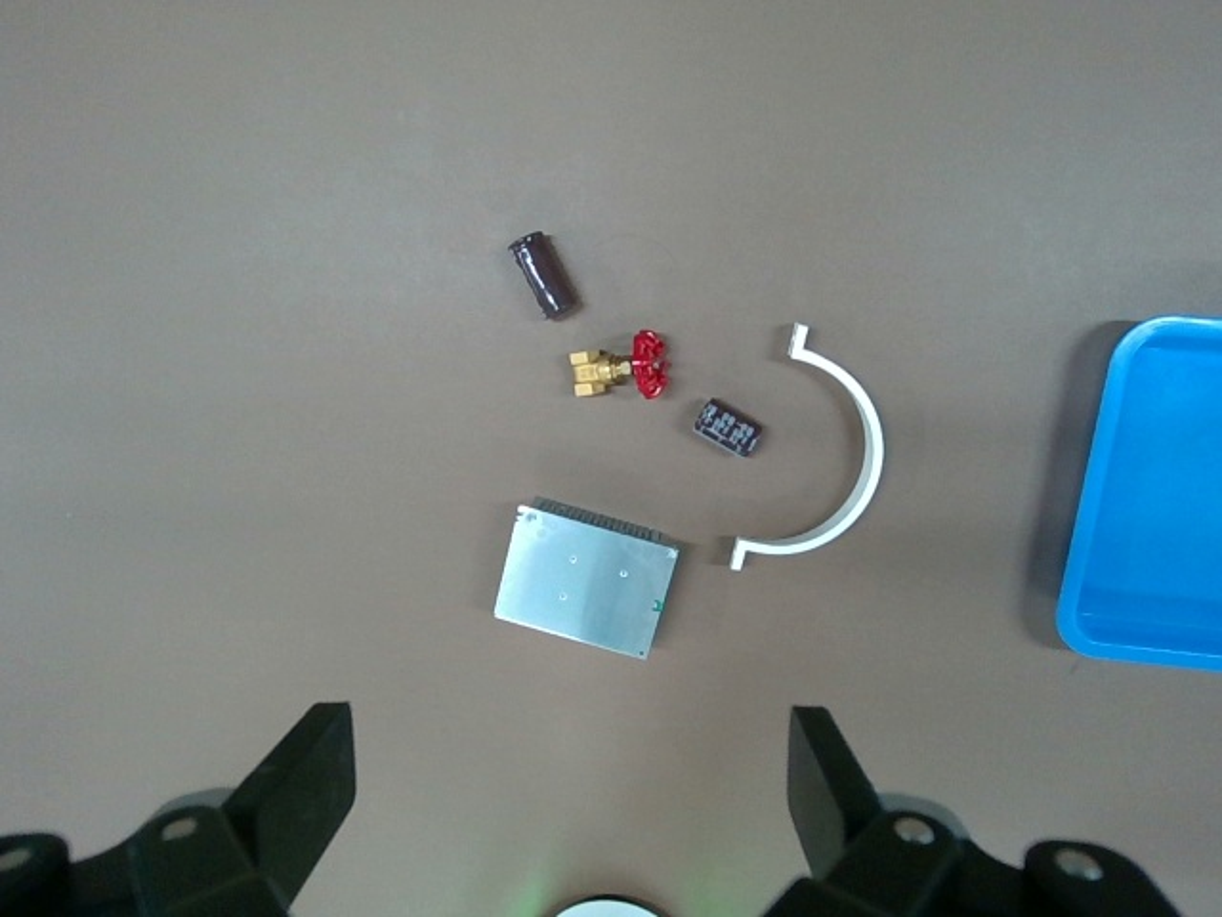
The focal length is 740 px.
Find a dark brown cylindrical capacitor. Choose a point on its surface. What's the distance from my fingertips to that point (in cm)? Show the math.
Where the fingertips would meet: pixel (570, 746), depth ≈ 16.4 cm
Dark brown cylindrical capacitor: pixel (554, 291), depth ≈ 55.9 cm
Forward = object depth - fingertip depth = 55.9 - 16.4 = 39.5 cm
Right of the fingertips ≈ -3.7 cm
Down from the fingertips ≈ -19.5 cm
Total distance = sqrt(forward^2 + right^2 + down^2) = sqrt(39.5^2 + (-3.7)^2 + (-19.5)^2) = 44.2 cm
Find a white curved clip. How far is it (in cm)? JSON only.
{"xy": [842, 520], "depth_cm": 57.4}
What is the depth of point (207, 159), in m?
0.585
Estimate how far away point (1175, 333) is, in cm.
52.3
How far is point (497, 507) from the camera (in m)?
0.622
